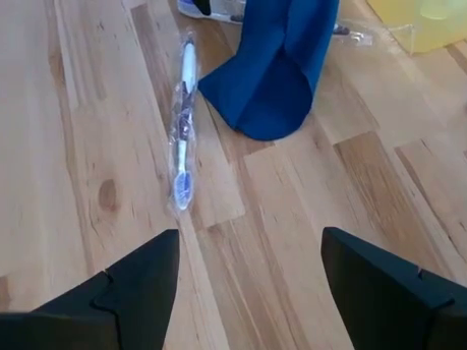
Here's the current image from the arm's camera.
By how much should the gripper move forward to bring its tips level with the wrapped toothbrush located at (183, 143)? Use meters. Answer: About 0.191 meters
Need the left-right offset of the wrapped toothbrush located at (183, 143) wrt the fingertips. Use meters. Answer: 0.048 meters left
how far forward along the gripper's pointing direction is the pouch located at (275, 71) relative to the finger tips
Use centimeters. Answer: About 21.9 centimeters
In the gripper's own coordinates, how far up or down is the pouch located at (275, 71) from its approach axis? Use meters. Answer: 0.046 meters up
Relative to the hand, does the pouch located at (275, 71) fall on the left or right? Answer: Right
